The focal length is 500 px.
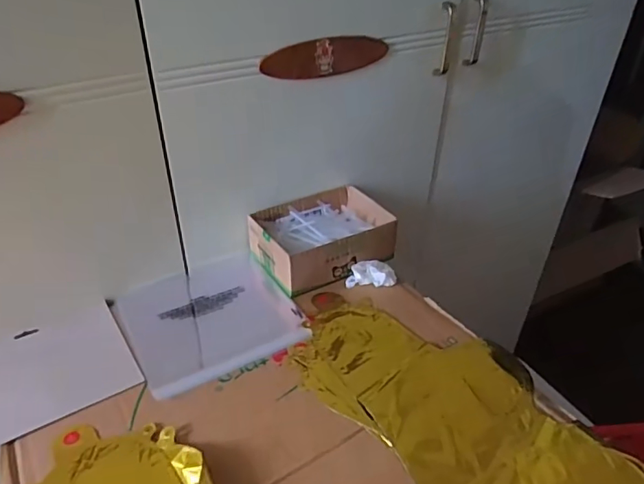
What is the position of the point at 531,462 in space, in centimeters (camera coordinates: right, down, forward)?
(20.3, 21.3, 48.4)

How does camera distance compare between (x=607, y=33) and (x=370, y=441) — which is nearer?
(x=370, y=441)

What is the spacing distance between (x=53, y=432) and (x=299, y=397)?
0.831 feet

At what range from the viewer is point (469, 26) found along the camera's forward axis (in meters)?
0.80

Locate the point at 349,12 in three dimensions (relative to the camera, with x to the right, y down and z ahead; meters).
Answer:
(0.042, -0.349, 0.760)

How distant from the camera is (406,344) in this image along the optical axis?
617 mm

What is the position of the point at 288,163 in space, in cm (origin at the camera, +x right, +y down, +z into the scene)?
(-5.2, -12.2, 77.9)

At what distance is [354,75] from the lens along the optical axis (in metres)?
0.76

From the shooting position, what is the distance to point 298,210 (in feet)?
2.51

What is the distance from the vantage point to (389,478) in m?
0.47

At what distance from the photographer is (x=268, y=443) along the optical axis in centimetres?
49.8

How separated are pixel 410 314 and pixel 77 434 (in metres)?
0.41

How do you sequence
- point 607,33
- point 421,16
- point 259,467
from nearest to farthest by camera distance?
point 259,467
point 421,16
point 607,33

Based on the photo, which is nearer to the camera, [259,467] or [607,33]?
[259,467]

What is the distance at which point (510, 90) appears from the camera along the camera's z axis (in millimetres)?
1422

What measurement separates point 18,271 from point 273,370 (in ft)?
1.13

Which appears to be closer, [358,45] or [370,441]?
[370,441]

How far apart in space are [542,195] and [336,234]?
88.5cm

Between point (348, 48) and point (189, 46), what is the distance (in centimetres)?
24.2

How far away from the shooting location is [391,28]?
770mm

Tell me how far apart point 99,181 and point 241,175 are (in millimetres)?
195

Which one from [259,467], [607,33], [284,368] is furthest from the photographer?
[607,33]

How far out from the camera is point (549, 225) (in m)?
1.36
